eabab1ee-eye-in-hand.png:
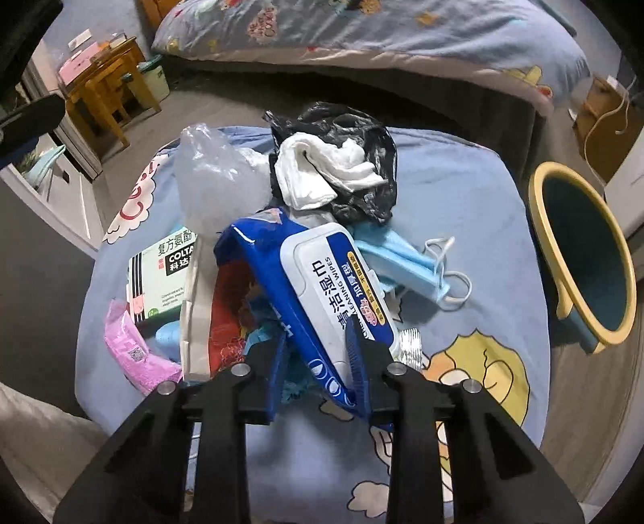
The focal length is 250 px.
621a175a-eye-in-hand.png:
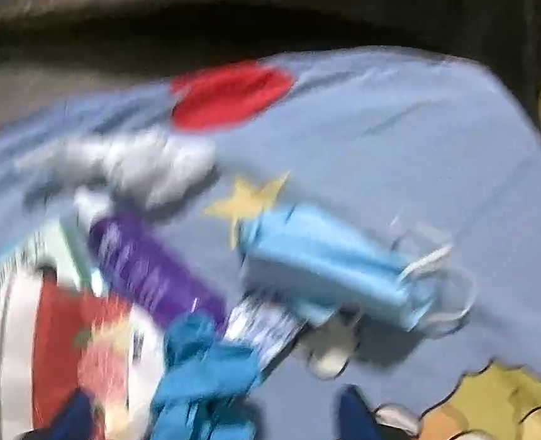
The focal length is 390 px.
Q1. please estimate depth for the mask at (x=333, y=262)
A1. 156 millimeters

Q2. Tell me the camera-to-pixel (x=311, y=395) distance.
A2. 157 millimeters

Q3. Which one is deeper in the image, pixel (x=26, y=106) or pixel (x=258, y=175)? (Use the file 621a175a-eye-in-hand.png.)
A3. pixel (x=26, y=106)

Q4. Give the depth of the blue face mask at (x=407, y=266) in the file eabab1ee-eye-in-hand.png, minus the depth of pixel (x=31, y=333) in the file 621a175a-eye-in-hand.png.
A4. 31 millimeters

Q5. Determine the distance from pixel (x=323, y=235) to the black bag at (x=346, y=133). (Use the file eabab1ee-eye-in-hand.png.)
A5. 117 millimeters

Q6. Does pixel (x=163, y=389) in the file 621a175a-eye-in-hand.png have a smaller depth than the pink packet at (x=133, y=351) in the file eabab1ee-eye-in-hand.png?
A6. yep

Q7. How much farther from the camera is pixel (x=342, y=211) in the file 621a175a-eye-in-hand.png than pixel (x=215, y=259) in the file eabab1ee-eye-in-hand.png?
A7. 60 millimeters

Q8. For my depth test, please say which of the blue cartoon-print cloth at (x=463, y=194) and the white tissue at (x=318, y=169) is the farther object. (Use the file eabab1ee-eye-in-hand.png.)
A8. the blue cartoon-print cloth

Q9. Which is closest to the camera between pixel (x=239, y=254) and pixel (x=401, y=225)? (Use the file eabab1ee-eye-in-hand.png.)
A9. pixel (x=239, y=254)

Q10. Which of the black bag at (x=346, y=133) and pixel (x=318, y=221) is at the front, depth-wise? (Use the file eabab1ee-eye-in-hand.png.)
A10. pixel (x=318, y=221)

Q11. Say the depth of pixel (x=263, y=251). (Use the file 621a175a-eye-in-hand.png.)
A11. 165 millimeters

